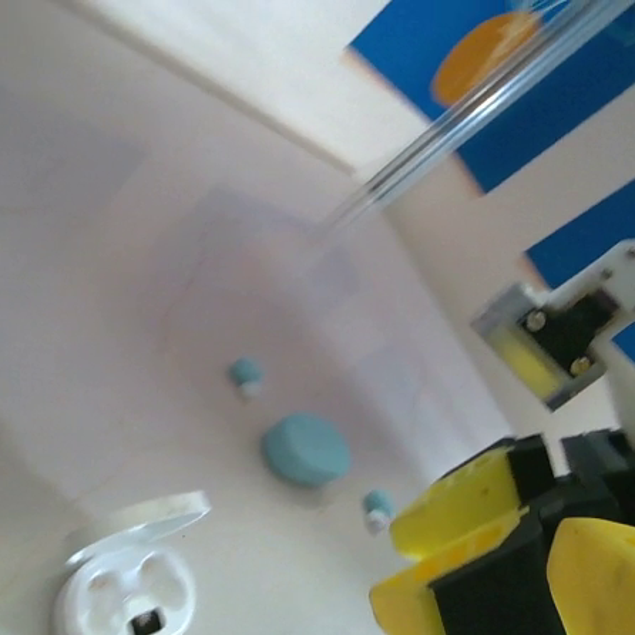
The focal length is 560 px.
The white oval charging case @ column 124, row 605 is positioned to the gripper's left.
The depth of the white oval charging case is 0.213 m.
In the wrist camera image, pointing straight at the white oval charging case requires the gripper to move down.
